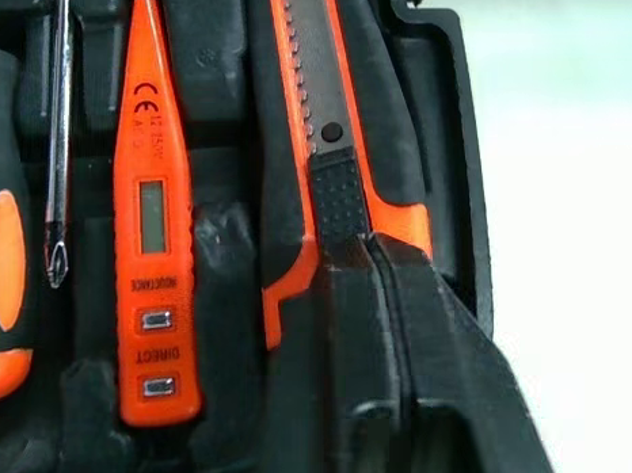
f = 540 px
<question>What's the camera depth reading for the slim orange tester screwdriver seen at <152, 195>? A rough figure will do.</question>
<answer>Looks like 0.12 m.</answer>
<question>From this vantage point, how far off is the orange-and-black utility knife seen at <324, 102>? A rough figure will do.</question>
<answer>I'd say 0.12 m.</answer>
<question>What depth would a depth sensor at the camera report for the surface at <341, 91>? A rough figure will do.</question>
<answer>0.12 m, roughly.</answer>
